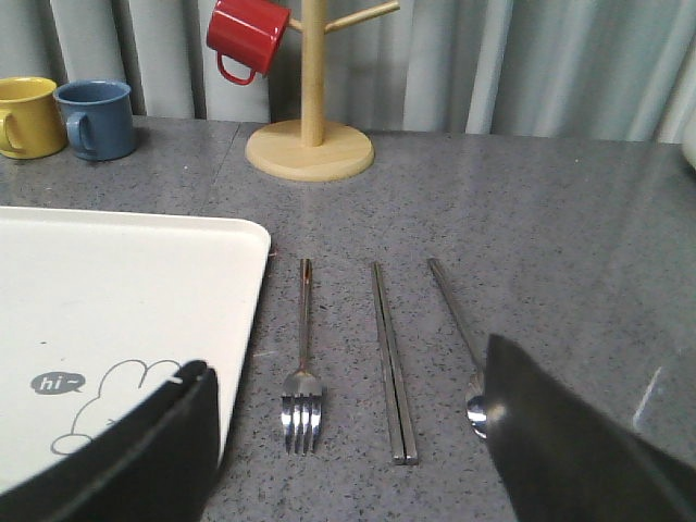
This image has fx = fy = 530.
If the camera were level and pointing due north, would the printed bunny drawing be toward the west or east? Answer in JSON.

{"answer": "west"}

With the picture turned half a revolution, where would the gripper lie relative to the printed bunny drawing, left or right? Answer in JSON.

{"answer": "left"}

